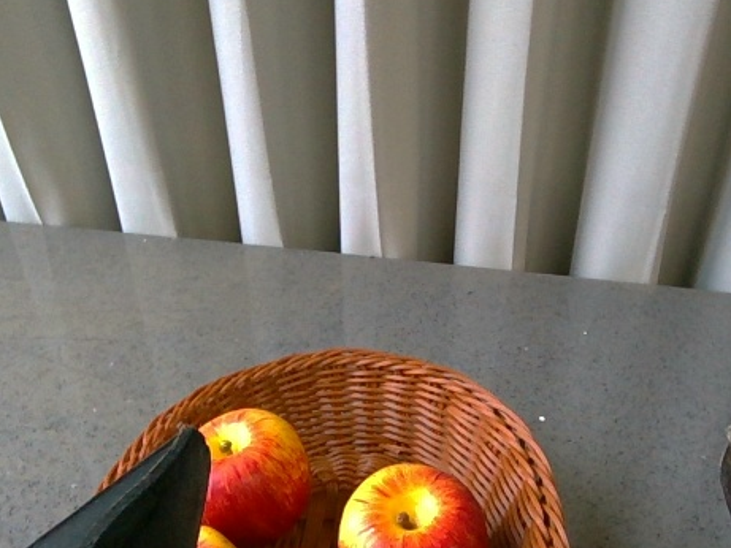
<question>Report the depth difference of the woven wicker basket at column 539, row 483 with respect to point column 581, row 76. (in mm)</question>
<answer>about -288 millimetres</answer>
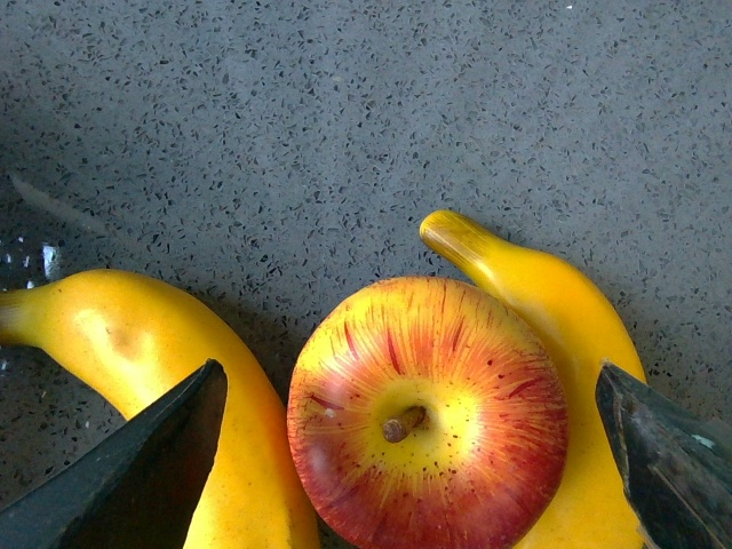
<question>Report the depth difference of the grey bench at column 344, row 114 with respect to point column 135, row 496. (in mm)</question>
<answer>about 115 millimetres</answer>
